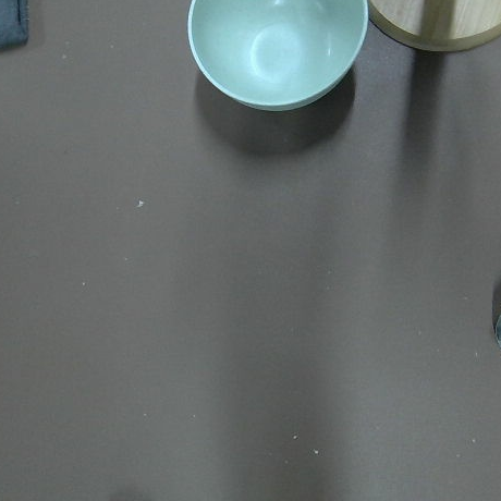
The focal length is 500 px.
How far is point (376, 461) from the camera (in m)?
0.38
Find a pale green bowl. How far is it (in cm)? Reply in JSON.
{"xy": [276, 43], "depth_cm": 42.2}
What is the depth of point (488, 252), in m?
0.39
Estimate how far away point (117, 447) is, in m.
0.41
